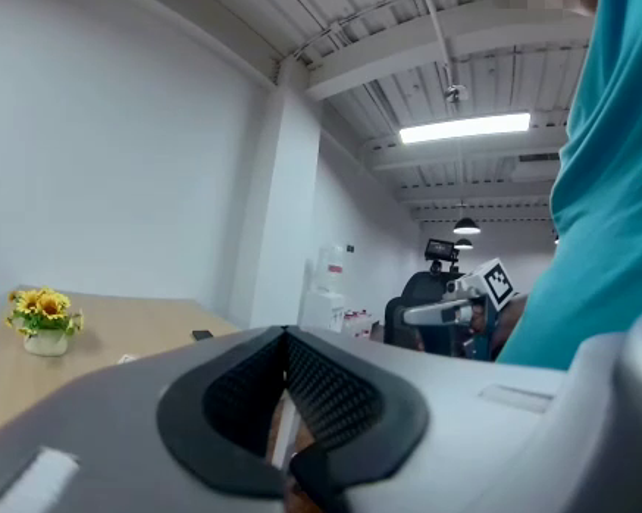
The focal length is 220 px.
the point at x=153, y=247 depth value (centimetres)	105
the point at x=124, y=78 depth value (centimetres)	69
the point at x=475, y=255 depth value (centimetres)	543
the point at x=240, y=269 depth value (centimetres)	153
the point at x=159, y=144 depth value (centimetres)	97
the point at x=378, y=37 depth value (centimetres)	128
